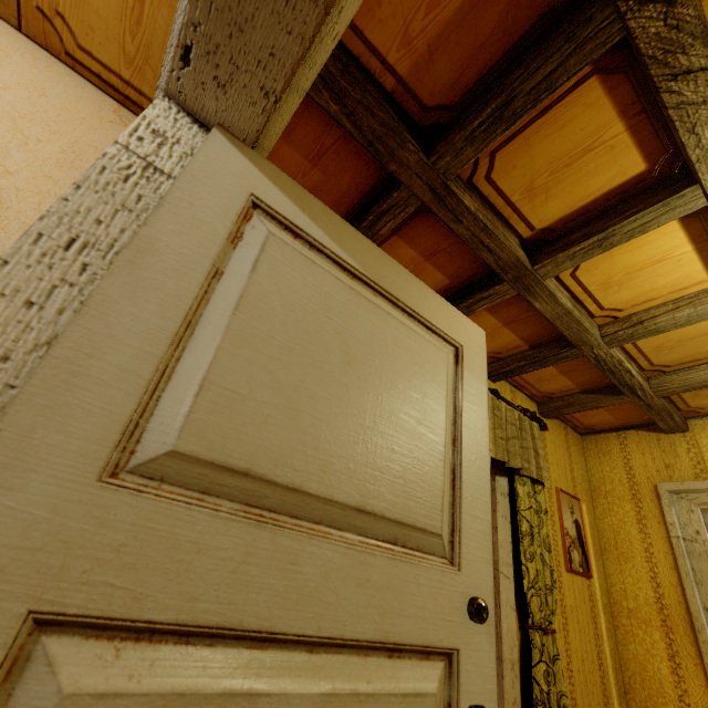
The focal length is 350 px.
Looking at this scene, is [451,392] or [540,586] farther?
[540,586]

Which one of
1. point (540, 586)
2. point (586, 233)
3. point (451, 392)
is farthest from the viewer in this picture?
point (540, 586)

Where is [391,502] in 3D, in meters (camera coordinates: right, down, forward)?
(0.09, 0.35, 0.83)

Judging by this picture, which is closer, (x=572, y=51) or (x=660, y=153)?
(x=572, y=51)

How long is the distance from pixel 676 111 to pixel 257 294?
5.27 ft

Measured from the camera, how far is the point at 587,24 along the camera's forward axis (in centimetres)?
112

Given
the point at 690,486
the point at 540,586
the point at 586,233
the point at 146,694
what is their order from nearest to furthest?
the point at 146,694 → the point at 586,233 → the point at 540,586 → the point at 690,486

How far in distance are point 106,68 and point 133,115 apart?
19 cm

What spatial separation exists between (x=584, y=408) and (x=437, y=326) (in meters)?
2.69

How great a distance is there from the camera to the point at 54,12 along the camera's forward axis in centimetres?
142

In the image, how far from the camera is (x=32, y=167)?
1366 millimetres

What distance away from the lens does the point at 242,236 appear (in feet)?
2.74

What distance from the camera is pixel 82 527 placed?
0.48 m

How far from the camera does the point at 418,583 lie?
80cm

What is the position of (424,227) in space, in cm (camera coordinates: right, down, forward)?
(39, -71, 198)

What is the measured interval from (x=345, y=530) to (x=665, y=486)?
11.9 ft

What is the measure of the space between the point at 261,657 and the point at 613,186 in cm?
212

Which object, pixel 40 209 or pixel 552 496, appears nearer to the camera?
pixel 40 209

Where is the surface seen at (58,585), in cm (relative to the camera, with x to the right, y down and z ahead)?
(-38, 30, 45)

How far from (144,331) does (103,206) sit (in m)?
0.27

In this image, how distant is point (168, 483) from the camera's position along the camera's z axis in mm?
581

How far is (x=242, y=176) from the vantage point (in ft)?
2.85

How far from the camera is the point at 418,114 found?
151 centimetres
